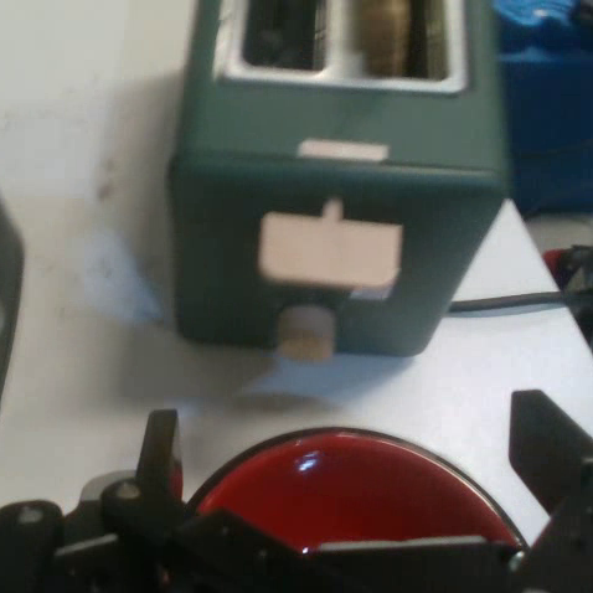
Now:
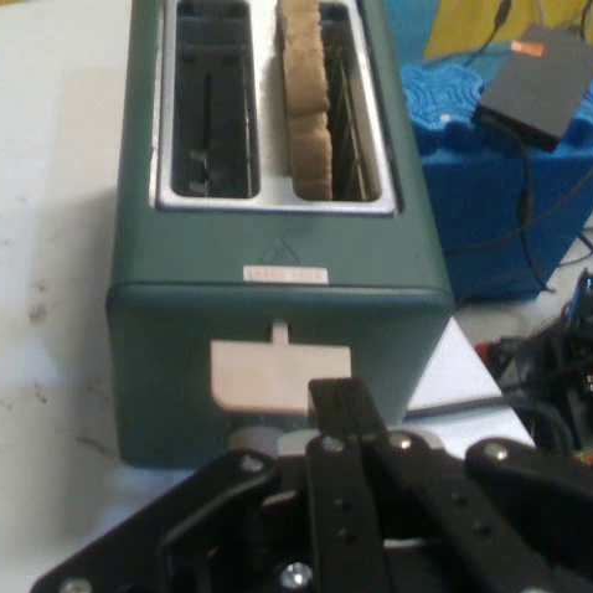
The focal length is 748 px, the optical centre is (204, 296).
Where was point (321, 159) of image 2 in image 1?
[391, 35]
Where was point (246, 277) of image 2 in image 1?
[305, 151]
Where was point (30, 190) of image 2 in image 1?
[101, 70]
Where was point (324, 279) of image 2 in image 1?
[382, 157]
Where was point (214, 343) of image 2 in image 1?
[267, 216]
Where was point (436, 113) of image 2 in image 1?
[530, 8]
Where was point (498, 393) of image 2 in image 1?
[555, 289]
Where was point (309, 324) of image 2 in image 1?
[364, 201]
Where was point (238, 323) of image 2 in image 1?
[294, 198]
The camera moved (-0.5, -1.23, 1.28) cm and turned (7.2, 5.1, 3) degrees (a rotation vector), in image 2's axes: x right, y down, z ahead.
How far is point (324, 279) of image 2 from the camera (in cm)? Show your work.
Same point in image 1: (382, 157)
Lens distortion: small
With the camera's turn undone = (382, 157) rotated by (-7.2, -5.1, -3) degrees = (306, 247)
Parallax in y = 247 - 279 = -32 px
Pixels from centre = 247 - 296 = -49 px
Depth = (focal length × move down - pixels from centre × move ahead) / parallax = (748 × (-1.23) - (-49) × 1.28) / (-32) = (-920.04 - (-62.72)) / (-32) = -857.32 / (-32) = 26.8 cm
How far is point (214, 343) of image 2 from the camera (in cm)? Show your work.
Same point in image 1: (267, 216)
Lens distortion: small
With the camera's turn undone = (267, 216) rotated by (-7.2, -5.1, -3) degrees = (198, 309)
Parallax in y = 309 - 343 = -34 px
Pixels from centre = 309 - 296 = 13 px
Depth = (focal length × move down - pixels from centre × move ahead) / parallax = (748 × (-1.23) - 13 × 1.28) / (-34) = (-920.04 - 16.64) / (-34) = -936.68 / (-34) = 27.5 cm
